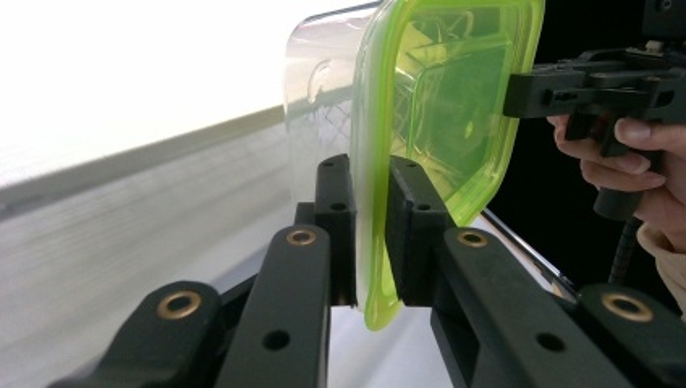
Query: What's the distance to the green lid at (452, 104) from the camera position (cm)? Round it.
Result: 19 cm
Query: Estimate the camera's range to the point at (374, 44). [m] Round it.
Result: 0.09 m
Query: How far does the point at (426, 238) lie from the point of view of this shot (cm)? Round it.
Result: 8 cm
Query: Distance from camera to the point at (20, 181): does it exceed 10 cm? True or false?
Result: true
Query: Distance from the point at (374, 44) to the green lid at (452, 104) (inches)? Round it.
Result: 4 in
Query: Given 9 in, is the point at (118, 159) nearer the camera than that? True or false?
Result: false
